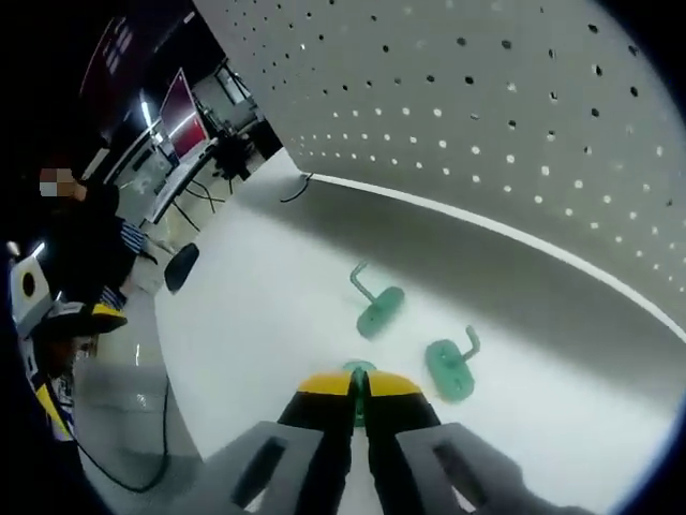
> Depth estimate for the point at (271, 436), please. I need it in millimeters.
48
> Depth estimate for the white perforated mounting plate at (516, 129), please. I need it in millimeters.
93
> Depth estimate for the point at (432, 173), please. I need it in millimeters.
175
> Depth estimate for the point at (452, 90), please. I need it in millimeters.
100
